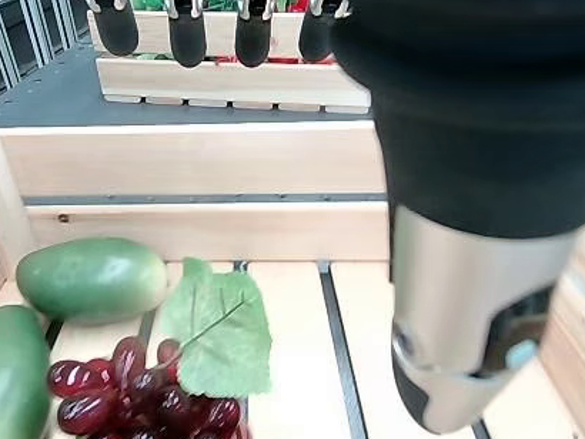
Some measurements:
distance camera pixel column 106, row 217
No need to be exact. 34 cm
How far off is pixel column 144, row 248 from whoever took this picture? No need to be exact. 33 cm
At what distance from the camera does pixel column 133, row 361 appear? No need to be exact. 25 cm
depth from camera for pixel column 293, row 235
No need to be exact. 37 cm
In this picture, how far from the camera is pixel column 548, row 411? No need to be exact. 30 cm
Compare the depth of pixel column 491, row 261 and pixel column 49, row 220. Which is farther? Pixel column 49, row 220
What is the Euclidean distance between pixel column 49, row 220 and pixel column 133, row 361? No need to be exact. 16 cm
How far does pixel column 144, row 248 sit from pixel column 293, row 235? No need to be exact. 12 cm
